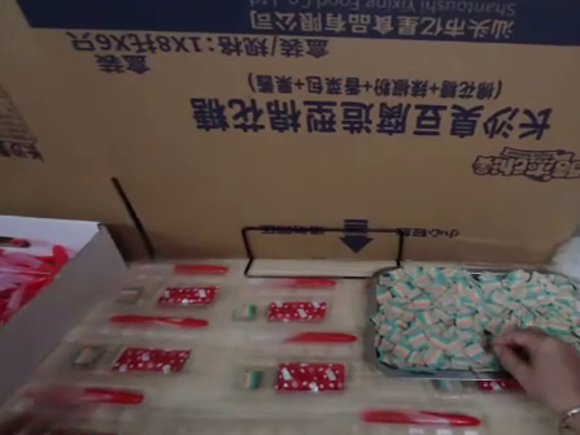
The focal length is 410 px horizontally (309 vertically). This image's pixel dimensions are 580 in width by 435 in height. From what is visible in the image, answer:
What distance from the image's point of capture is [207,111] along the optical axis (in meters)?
0.481

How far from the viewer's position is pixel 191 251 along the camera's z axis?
2.354ft

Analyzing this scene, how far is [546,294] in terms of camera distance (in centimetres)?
51.9

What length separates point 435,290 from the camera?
532mm

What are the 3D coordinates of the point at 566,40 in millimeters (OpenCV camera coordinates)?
(270, -233, 339)

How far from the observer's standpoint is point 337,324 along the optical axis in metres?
0.572

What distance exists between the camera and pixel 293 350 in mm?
540

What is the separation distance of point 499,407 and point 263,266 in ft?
1.287

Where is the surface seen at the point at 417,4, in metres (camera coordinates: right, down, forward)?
(0.116, -0.262, 0.344)

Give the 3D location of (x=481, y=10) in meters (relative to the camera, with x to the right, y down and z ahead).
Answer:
(0.176, -0.258, 0.335)

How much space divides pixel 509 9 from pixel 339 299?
20.13 inches

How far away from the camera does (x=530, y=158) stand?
0.453 metres

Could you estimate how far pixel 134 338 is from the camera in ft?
1.953

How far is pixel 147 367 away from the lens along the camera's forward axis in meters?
0.546

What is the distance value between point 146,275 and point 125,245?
0.069 meters
